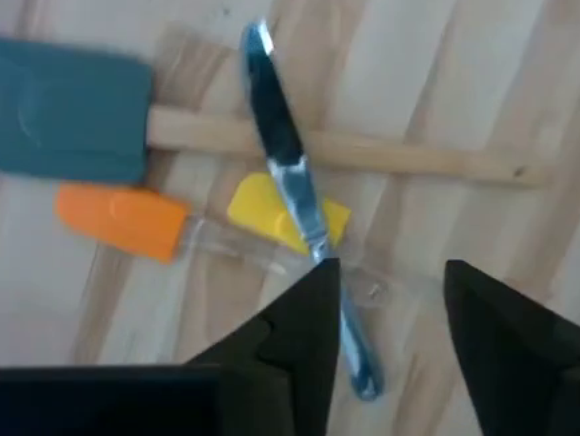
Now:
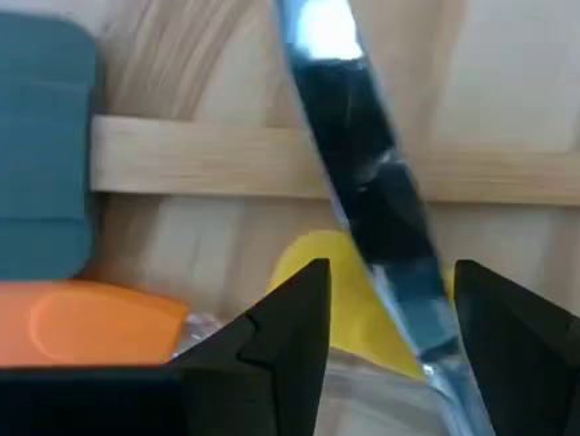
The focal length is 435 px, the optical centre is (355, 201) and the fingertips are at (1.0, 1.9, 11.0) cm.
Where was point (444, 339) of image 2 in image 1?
[318, 229]
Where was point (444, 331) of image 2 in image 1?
[318, 224]
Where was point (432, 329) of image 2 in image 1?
[312, 222]
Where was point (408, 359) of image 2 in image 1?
[299, 240]
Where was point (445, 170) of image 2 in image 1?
[330, 147]
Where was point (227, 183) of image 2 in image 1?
[213, 146]
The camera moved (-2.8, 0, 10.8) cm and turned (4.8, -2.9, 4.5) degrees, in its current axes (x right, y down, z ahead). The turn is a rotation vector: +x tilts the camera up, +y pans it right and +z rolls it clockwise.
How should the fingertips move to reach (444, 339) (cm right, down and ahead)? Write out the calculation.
In image 1: (318, 229)
Lens distortion: small
Without the rotation = (318, 229) rotated by (-4.8, 2.9, -4.5) degrees = (344, 268)
Parallax in x = 344 − 444 = -100 px
Pixels from centre = 344 − 355 = -11 px
Depth = (focal length × move right − pixels from centre × move ahead) ÷ parallax = (435 × (-2.8) − (-11) × 10.8) ÷ (-100) = (-1218 − (-118.8)) ÷ (-100) = -1099.2 ÷ (-100) = 11.0 cm
Right of the camera = (x − centre x) × depth ÷ focal length = (444 − 355) × 11.0 ÷ 435 = 2.3 cm
Down from the camera = (y − centre y) × depth ÷ focal length = (339 − 201) × 11.0 ÷ 435 = 3.5 cm
From the fingertips = (right, down, depth) − fingertips = (2.3, 3.5, 11.0) − (1.0, 1.9, 11.0) = (1.3, 1.6, 0.0) cm
Is that point where the fingertips would close? maybe
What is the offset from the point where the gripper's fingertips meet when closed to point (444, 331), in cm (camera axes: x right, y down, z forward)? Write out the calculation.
In image 1: (318, 224)
Lens distortion: small
Without the rotation = (318, 224) rotated by (-4.8, 2.9, -4.5) degrees = (343, 263)
Parallax in x = 343 − 444 = -101 px
Pixels from centre = 343 − 355 = -12 px
Depth = (focal length × move right − pixels from centre × move ahead) ÷ parallax = (435 × (-2.8) − (-12) × 10.8) ÷ (-101) = (-1218 − (-129.6)) ÷ (-101) = -1088.4 ÷ (-101) = 10.8 cm
Right of the camera = (x − centre x) × depth ÷ focal length = (444 − 355) × 10.8 ÷ 435 = 2.2 cm
Down from the camera = (y − centre y) × depth ÷ focal length = (331 − 201) × 10.8 ÷ 435 = 3.2 cm
From the fingertips = (right, down, depth) − fingertips = (2.2, 3.2, 10.8) − (1.0, 1.9, 11.0) = (1.2, 1.3, -0.2) cm
Is that point where the fingertips would close? maybe
